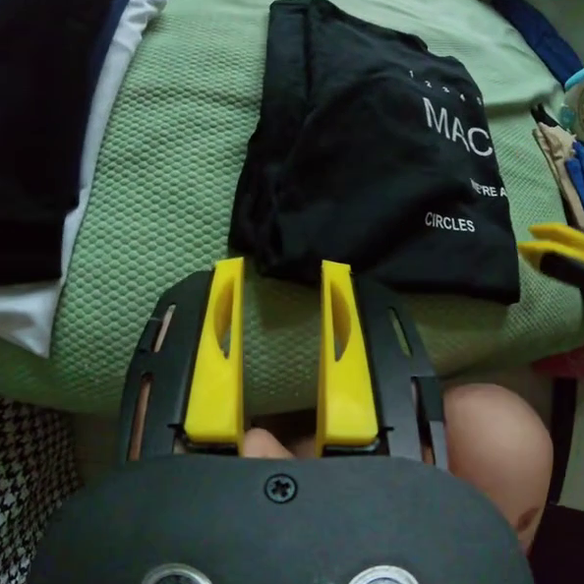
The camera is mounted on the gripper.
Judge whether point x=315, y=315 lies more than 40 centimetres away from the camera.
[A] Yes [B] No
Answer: [B] No
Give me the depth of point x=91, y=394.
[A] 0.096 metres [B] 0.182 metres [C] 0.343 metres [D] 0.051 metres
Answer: [B] 0.182 metres
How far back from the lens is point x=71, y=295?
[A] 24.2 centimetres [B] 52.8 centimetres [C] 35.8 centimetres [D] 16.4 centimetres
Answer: [D] 16.4 centimetres
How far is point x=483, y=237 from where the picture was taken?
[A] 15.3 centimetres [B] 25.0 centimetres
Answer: [B] 25.0 centimetres
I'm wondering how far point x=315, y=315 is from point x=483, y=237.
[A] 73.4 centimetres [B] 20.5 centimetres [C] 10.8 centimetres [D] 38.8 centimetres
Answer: [B] 20.5 centimetres
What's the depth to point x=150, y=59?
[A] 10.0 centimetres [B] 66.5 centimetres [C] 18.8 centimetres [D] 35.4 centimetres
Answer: [C] 18.8 centimetres
